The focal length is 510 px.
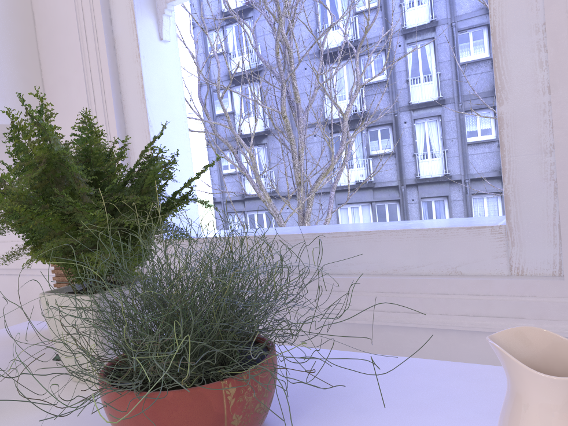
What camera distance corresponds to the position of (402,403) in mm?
727

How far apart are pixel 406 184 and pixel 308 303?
11.4ft

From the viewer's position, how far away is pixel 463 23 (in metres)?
4.19

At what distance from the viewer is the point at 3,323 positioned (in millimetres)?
2151

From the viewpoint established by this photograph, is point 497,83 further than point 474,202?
No

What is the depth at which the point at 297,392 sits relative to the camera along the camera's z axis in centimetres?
80

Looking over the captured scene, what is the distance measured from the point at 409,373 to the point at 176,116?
1204mm

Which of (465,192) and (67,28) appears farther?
(465,192)

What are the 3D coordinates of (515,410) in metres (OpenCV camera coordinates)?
(0.22, 0.19, 0.48)

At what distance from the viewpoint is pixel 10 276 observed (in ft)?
6.82

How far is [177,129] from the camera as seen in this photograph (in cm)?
172

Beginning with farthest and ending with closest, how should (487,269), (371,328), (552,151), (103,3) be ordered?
(103,3) > (371,328) > (487,269) > (552,151)

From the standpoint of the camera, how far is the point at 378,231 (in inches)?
48.9

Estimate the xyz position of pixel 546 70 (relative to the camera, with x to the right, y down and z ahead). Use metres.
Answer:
(0.52, -0.28, 1.02)

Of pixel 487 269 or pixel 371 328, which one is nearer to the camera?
pixel 487 269

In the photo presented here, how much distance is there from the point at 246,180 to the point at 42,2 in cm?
381

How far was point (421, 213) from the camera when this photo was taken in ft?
14.9

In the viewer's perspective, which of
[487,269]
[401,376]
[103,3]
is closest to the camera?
[401,376]

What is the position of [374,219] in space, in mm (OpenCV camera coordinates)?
(846, 57, 4797)

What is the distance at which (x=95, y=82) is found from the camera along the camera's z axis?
1.66 m

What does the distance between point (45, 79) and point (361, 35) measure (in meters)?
3.44

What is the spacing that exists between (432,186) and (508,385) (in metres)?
4.14

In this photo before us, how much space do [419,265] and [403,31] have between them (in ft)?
12.3
